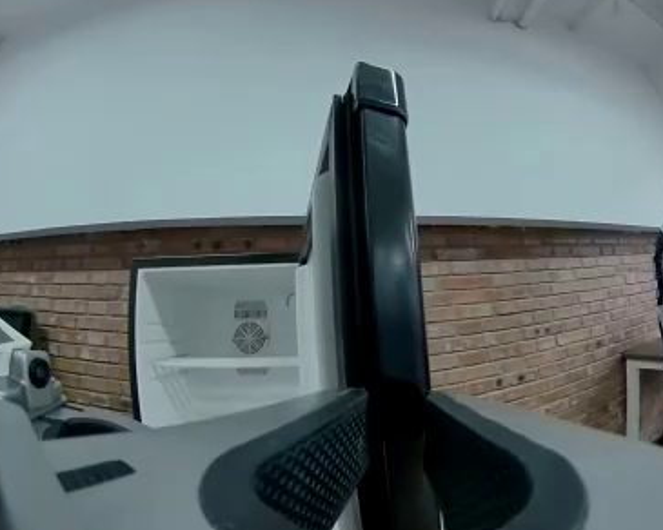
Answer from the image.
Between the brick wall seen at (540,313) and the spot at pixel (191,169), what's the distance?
Approximately 1.47 meters.
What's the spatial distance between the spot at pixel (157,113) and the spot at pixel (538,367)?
Approximately 1.87 meters.
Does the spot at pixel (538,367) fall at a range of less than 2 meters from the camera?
Yes.
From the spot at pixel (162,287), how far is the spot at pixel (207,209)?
Approximately 0.38 meters.
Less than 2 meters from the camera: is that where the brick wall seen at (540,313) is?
Yes.
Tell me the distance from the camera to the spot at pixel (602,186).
Approximately 0.92 meters.
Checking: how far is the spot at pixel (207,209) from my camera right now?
Approximately 0.90 meters.
